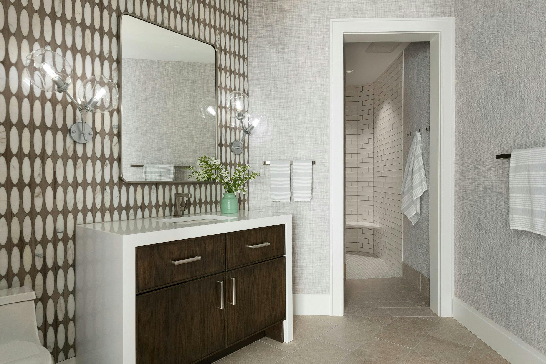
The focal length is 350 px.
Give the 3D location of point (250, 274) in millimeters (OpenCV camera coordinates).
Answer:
(-134, 554, 2109)

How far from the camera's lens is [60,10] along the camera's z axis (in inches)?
71.5

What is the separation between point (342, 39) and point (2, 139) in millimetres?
2337

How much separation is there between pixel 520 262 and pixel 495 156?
2.14 ft

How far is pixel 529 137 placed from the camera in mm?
1930

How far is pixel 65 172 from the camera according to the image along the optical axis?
1826mm

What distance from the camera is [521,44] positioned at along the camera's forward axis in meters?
2.00

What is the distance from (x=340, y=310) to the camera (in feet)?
9.18

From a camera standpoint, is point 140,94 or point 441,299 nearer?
point 140,94

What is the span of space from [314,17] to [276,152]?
1.12 metres

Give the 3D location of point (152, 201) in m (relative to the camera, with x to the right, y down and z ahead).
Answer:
(-0.76, 0.13, 2.24)

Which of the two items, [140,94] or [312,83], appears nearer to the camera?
[140,94]

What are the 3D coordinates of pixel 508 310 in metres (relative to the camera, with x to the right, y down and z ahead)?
(1.40, 0.77, 2.11)

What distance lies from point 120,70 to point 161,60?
12.2 inches

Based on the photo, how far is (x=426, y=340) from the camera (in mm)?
2338

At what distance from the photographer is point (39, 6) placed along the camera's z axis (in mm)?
1736

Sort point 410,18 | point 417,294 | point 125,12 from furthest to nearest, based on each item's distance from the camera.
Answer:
point 417,294
point 410,18
point 125,12

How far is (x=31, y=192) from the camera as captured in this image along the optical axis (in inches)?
67.1

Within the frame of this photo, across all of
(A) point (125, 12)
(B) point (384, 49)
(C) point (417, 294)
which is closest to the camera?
(A) point (125, 12)

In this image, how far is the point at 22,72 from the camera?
1.68m

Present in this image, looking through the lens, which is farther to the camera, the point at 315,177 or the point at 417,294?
the point at 417,294

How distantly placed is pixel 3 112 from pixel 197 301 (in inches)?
50.0

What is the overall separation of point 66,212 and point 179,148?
805 mm
